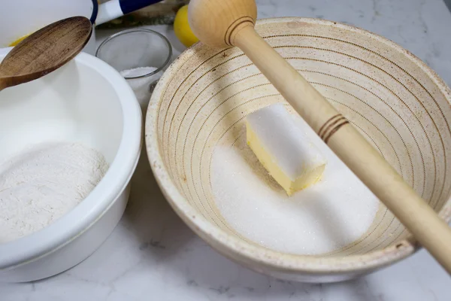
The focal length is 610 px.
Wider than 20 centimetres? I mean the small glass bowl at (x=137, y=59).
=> No.
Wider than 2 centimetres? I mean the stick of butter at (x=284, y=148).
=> Yes.
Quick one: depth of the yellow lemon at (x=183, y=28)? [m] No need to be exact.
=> I'd estimate 0.82 metres.
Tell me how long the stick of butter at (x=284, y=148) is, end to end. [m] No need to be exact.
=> Somewhere around 0.10 metres.
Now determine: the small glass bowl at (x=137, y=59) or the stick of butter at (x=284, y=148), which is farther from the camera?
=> Looks like the small glass bowl.
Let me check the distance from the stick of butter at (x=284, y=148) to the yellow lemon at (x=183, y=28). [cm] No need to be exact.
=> 24 centimetres
